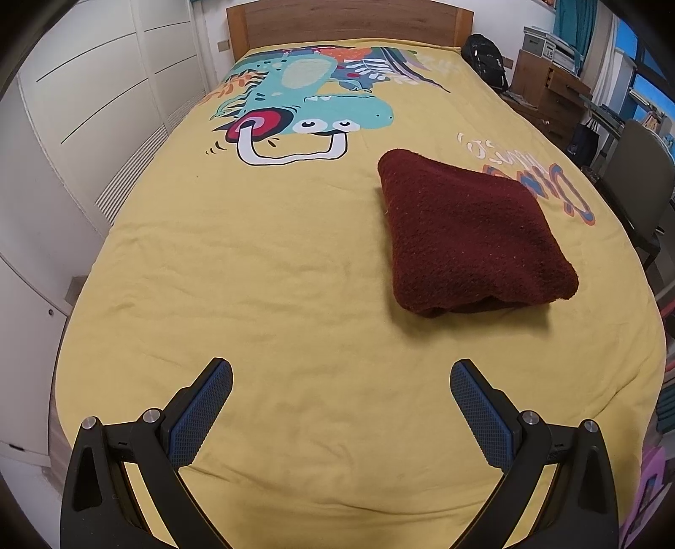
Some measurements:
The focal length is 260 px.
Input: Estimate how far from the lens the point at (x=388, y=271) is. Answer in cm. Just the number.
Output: 33.3
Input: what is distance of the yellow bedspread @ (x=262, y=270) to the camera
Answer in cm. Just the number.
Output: 33.7
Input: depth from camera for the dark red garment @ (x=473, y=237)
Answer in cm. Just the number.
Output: 27.3
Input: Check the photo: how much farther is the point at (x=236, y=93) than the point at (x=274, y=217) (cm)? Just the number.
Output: 37.0
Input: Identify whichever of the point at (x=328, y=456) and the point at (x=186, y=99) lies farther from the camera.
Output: point at (x=186, y=99)
